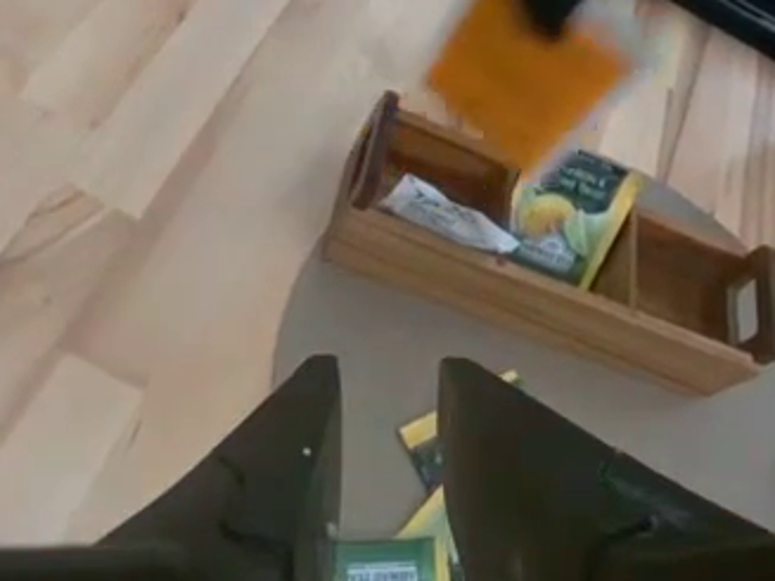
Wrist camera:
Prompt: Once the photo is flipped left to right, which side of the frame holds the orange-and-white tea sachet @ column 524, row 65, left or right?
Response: Left.

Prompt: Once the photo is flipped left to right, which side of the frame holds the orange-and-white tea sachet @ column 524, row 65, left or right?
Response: Left.

